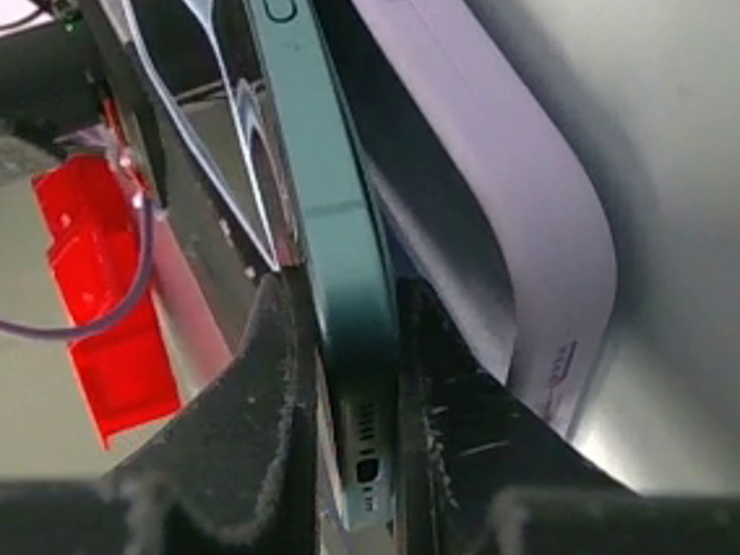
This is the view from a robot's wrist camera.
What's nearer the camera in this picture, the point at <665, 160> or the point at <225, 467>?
The point at <225, 467>
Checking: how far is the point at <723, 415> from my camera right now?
Roughly 11.1 cm
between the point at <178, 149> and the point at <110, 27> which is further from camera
The point at <110, 27>
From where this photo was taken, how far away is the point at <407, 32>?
Roughly 12.3 cm
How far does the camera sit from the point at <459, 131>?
Roughly 11.5 cm
